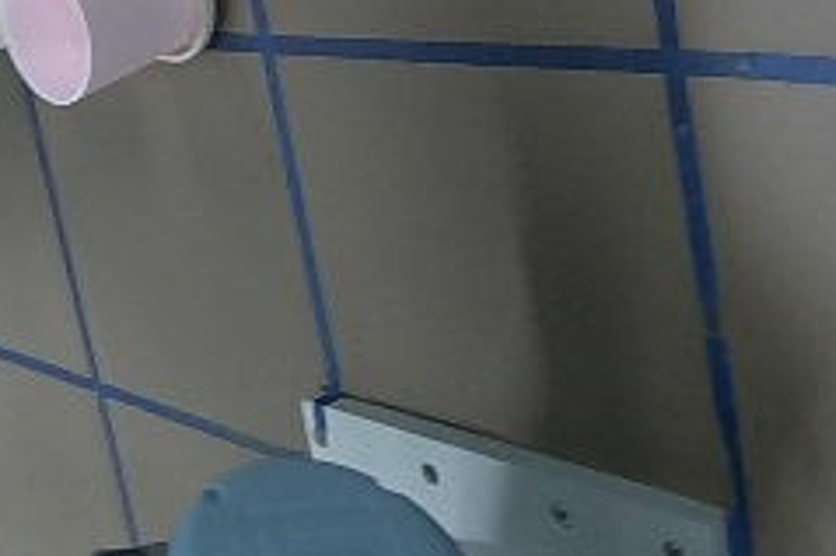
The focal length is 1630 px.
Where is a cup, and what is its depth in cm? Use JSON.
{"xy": [106, 8], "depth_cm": 78.1}
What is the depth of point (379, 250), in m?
0.784
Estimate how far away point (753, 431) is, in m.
0.637
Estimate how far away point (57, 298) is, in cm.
104.8
